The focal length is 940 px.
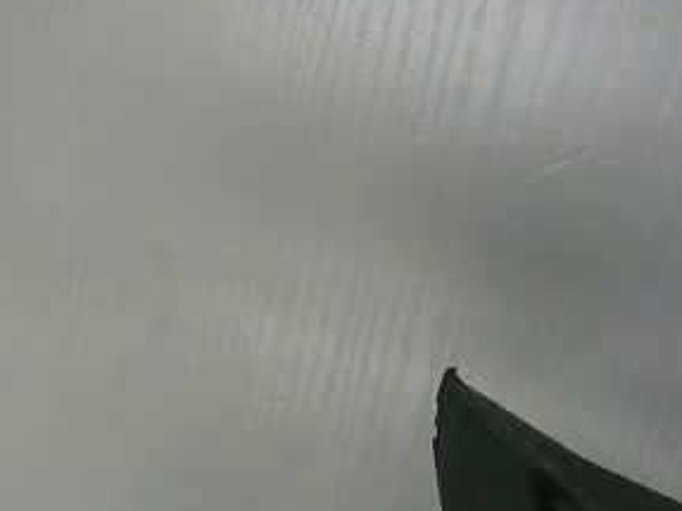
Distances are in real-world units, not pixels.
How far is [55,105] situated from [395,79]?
108mm

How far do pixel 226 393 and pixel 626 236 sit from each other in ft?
0.37

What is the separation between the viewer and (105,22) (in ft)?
0.87

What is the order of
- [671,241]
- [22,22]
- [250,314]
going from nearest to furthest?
[671,241]
[250,314]
[22,22]

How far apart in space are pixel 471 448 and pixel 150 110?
0.17 m

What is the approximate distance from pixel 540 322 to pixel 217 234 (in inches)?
3.50

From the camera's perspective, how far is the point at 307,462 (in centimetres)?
24.9

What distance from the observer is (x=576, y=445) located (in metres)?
0.22

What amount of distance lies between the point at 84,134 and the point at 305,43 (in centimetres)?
7.6

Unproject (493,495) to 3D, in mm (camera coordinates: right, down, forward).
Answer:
(19, 30, 118)

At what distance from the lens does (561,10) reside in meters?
0.21

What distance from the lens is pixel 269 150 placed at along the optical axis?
0.25 meters

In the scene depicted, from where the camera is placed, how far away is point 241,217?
0.826ft

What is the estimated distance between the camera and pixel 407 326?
9.23 inches

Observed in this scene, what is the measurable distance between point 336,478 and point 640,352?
0.273ft

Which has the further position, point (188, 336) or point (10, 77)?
point (10, 77)

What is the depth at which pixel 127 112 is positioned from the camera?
0.26 metres

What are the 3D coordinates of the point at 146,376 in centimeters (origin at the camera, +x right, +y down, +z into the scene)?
(-5.7, 3.6, 26.9)

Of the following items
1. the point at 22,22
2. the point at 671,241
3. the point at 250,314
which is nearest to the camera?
the point at 671,241

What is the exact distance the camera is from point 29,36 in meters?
0.28

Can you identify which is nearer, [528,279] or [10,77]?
[528,279]

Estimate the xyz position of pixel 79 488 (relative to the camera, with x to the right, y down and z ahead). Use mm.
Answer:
(-82, 73, 284)
